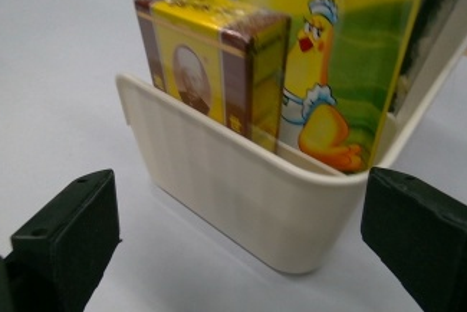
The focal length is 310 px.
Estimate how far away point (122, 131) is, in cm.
26.1
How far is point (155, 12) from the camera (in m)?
0.116
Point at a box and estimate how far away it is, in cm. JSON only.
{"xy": [217, 55], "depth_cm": 10.8}
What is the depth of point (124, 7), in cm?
45.8
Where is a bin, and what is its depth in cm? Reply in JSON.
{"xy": [232, 184], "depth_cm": 13.7}
